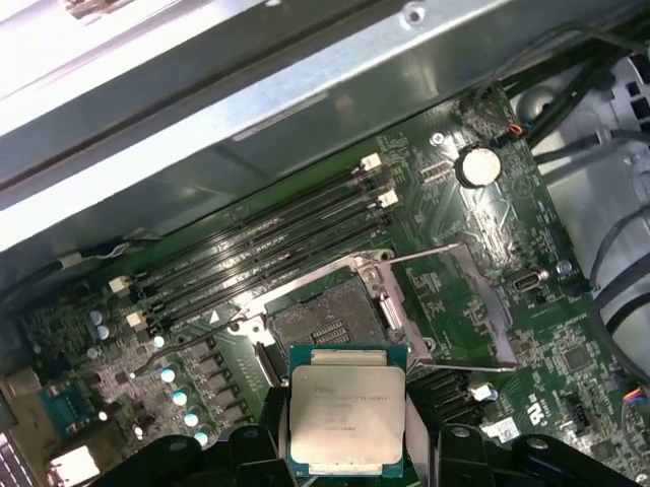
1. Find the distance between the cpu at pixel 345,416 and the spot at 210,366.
I'd say 104 millimetres.
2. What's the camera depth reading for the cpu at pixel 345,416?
Close to 151 millimetres.
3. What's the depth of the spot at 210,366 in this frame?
The spot at 210,366 sits about 227 millimetres away.
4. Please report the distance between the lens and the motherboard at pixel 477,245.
I'd estimate 225 millimetres.
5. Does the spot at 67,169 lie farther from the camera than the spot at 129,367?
no
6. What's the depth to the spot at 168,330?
About 231 millimetres from the camera.
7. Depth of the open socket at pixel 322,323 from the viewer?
It's about 227 millimetres away.
